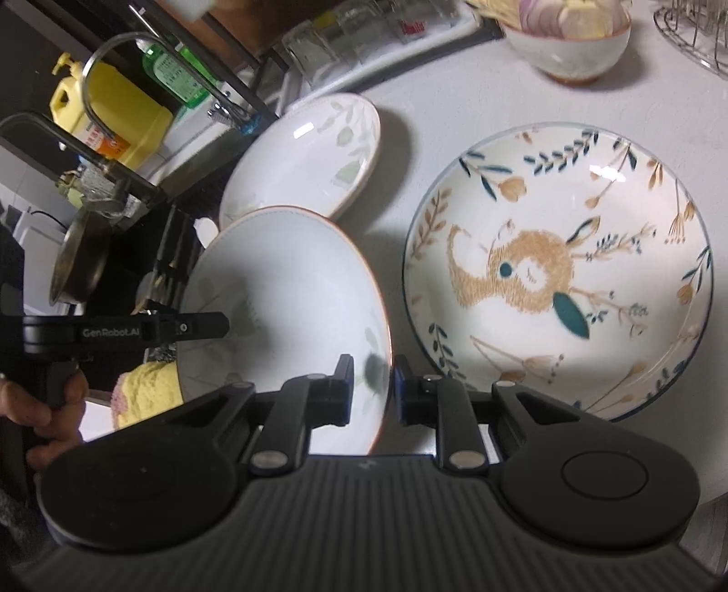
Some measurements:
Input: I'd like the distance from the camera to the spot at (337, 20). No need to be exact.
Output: The spot at (337, 20) appears at a camera distance of 0.32 m.
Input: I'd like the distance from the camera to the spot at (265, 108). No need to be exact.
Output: The spot at (265, 108) appears at a camera distance of 0.36 m.
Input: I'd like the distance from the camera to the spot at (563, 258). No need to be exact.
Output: The spot at (563, 258) appears at a camera distance of 0.18 m.
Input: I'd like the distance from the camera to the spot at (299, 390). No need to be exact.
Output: The spot at (299, 390) appears at a camera distance of 0.08 m.
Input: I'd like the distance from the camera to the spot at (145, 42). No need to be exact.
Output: The spot at (145, 42) appears at a camera distance of 0.38 m.
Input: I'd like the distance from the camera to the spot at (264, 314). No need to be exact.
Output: The spot at (264, 314) appears at a camera distance of 0.21 m.
